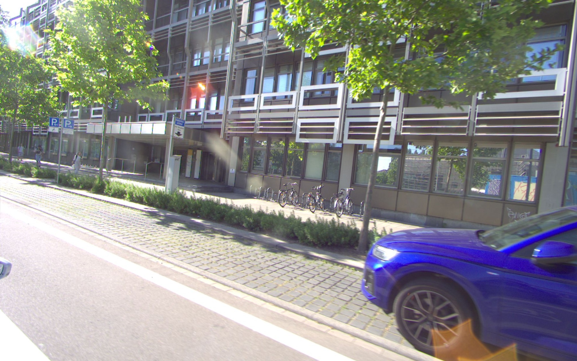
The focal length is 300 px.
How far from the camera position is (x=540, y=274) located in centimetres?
258

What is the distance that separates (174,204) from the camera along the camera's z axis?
953 cm

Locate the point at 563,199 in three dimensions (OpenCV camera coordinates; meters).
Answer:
(9.15, 0.36, 9.90)

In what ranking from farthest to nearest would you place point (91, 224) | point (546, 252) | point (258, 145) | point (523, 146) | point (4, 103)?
1. point (4, 103)
2. point (258, 145)
3. point (523, 146)
4. point (91, 224)
5. point (546, 252)

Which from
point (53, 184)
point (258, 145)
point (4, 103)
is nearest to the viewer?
point (53, 184)

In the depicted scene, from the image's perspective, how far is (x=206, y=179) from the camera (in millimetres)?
24898

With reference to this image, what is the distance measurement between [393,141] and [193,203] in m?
8.03

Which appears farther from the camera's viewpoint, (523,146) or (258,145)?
(258,145)

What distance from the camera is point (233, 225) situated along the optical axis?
8.17 meters

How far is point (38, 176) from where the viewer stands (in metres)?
15.5

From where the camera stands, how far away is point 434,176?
478 inches

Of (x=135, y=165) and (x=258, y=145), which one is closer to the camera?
(x=258, y=145)

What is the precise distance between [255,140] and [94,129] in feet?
41.1

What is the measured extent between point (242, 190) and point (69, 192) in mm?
8517

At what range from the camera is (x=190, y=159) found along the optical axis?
25.1m

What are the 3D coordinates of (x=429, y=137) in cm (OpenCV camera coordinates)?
(577, -200, 1221)

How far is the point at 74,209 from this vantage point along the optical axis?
28.2 feet

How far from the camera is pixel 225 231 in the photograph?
7.21 m

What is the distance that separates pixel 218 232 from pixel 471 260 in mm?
5741

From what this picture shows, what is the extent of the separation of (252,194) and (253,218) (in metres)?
9.68

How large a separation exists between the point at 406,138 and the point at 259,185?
825 cm

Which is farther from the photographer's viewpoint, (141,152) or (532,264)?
(141,152)

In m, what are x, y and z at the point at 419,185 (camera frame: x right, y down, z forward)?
(5.45, -0.14, 12.49)
